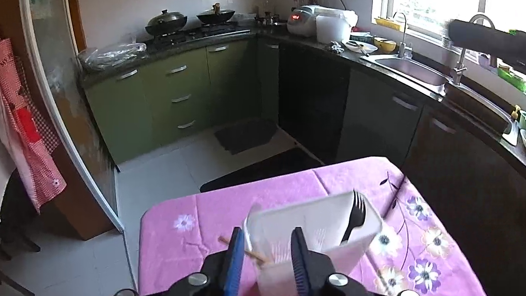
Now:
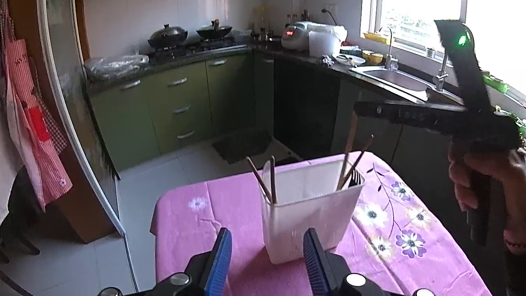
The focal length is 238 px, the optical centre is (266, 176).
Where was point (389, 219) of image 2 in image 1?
[403, 245]
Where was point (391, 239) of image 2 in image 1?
[404, 271]
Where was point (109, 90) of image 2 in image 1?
[105, 81]
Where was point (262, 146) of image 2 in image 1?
[267, 136]
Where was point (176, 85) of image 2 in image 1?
[175, 73]
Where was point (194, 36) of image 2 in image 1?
[194, 21]
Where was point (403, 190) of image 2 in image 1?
[420, 208]
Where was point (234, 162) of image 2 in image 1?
[238, 153]
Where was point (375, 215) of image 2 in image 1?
[388, 241]
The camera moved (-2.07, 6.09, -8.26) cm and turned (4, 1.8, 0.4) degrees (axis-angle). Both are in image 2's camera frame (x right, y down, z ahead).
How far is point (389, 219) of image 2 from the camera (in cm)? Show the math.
In image 1: (403, 245)
Lens distortion: too large to triangulate
Depth ~ 45.5 cm
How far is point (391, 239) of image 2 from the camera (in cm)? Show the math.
In image 1: (404, 271)
Lens distortion: too large to triangulate
Depth ~ 41.4 cm
